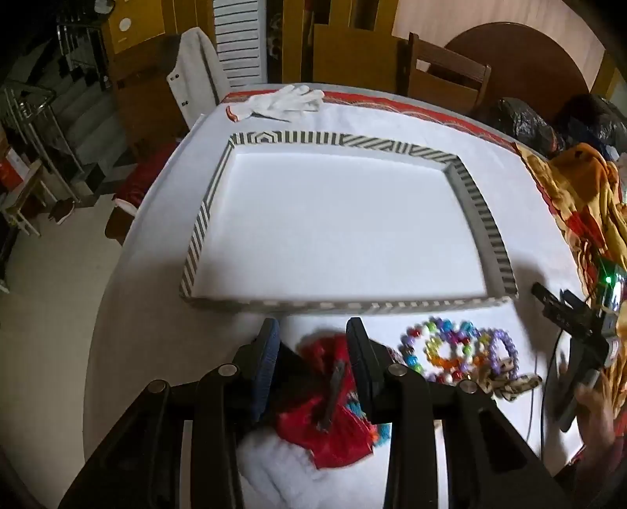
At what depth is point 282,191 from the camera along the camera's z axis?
272 millimetres

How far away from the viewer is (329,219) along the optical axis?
257 millimetres

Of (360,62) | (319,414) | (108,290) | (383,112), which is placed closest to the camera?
(319,414)

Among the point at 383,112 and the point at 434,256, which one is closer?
the point at 434,256

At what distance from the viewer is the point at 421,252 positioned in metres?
0.246

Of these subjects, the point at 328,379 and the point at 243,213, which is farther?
the point at 243,213

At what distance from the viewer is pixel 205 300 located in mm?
179

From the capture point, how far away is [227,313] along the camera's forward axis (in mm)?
203

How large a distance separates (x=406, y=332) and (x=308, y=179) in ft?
0.679

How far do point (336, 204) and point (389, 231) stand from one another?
2.60 inches

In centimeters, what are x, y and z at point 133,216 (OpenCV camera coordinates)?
(-64.2, -16.4, 66.5)

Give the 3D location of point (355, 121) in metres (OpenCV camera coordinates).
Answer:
(0.073, -0.253, 0.373)

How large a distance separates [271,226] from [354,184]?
118 mm

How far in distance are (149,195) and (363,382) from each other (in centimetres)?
35.7

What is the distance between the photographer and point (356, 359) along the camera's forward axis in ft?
0.309

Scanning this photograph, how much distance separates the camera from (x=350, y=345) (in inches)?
4.15

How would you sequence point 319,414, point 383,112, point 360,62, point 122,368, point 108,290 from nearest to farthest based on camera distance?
point 319,414 → point 122,368 → point 108,290 → point 383,112 → point 360,62

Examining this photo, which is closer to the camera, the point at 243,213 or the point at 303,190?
the point at 243,213

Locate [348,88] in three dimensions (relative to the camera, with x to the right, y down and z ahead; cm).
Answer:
(8.2, -41.5, 45.9)

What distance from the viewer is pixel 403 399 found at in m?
0.061

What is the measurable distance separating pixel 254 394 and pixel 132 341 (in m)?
0.198

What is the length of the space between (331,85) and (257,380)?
61.0cm

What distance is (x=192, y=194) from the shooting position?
0.882ft
